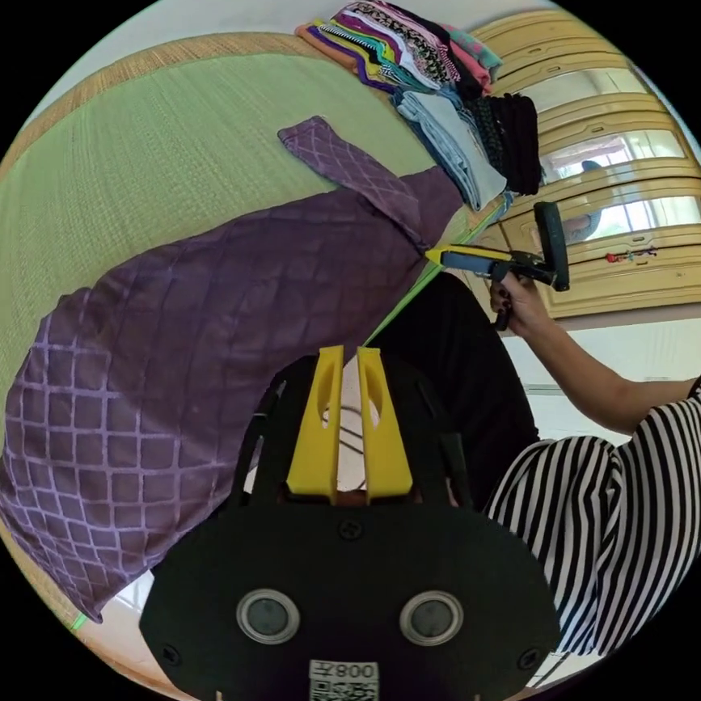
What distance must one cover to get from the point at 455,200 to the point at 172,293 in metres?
0.82

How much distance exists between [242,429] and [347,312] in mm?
228

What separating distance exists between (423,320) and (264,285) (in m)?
0.34

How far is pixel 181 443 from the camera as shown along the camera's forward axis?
211mm

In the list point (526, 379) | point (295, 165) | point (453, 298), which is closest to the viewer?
point (295, 165)

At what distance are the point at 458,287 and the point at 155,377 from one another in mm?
610

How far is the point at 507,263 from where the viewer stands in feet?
1.11

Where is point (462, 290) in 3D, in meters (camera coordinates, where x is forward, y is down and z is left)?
(0.508, -0.148, -0.275)

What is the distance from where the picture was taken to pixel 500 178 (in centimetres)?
77.2

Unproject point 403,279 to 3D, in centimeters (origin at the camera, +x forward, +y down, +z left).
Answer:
(42.7, -14.0, -10.3)

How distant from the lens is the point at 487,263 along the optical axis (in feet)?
1.18

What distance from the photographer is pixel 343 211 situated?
349mm

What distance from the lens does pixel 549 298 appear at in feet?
4.94

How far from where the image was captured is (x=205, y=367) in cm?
24.4

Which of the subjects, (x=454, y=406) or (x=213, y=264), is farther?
(x=454, y=406)

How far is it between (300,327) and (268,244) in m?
0.13

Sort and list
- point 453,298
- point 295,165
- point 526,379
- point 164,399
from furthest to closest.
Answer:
point 526,379 > point 453,298 > point 295,165 > point 164,399

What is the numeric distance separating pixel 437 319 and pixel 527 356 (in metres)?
2.21

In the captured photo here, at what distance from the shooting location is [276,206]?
292mm

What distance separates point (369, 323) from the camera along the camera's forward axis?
38.0cm

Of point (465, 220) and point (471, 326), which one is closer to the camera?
point (471, 326)

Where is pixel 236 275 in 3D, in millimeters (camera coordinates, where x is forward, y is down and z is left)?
(268, -99, 149)
